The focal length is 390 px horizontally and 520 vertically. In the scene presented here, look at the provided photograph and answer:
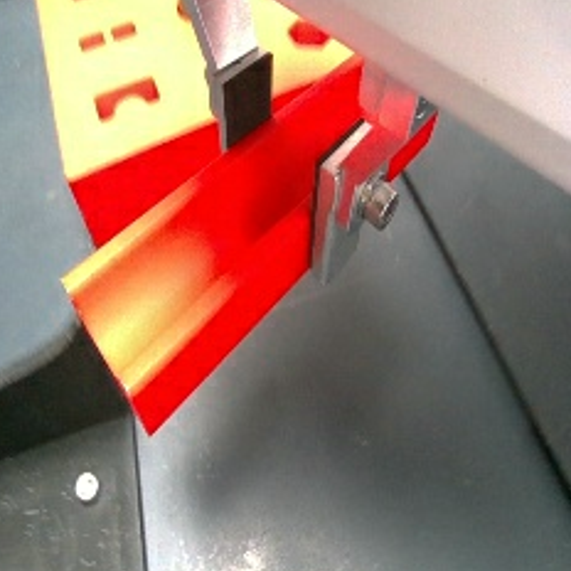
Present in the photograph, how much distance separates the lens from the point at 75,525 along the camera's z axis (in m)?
0.177

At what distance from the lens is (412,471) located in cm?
20.1

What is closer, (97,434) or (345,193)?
(345,193)

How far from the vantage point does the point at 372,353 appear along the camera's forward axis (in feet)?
0.755

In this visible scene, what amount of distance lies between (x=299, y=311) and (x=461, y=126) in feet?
0.478

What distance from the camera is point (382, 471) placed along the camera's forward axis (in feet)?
0.657

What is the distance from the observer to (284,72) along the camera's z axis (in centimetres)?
27.0

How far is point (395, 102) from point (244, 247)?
2.31 inches

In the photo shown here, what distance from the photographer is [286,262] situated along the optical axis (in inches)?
5.49

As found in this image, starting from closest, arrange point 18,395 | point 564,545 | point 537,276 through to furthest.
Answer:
point 18,395, point 564,545, point 537,276

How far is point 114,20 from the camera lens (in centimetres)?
30.0

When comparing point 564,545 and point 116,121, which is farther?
point 116,121

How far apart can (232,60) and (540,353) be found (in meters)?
0.193

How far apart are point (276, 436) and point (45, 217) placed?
0.209 m

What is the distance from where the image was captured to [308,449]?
204 mm

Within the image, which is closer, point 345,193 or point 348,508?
point 345,193

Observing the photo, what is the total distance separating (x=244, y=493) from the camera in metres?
0.193

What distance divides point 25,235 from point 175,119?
0.129m

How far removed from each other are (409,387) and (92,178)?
0.687 ft

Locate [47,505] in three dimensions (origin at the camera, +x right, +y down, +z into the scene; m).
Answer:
(-0.116, 0.081, 0.181)

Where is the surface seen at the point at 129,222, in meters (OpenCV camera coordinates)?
(-0.108, -0.033, 0.260)

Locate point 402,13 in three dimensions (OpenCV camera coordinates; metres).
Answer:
(0.020, -0.034, 0.065)

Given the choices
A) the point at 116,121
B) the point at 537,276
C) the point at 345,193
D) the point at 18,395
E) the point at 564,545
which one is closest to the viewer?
the point at 345,193
